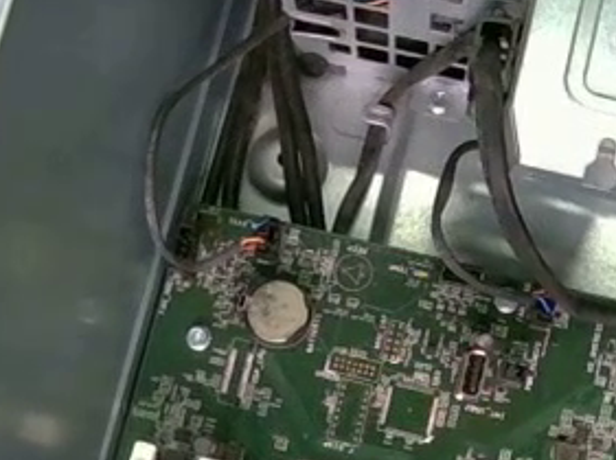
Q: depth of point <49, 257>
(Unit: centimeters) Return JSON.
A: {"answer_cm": 20.2}
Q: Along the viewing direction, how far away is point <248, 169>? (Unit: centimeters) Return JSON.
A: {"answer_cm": 31.2}
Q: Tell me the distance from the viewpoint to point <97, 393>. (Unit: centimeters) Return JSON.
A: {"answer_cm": 25.7}
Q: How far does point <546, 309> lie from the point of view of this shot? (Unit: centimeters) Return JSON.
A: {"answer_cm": 26.9}
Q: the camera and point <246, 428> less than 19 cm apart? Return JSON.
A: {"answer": false}
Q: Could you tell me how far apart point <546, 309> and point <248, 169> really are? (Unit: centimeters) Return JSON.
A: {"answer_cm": 11.5}
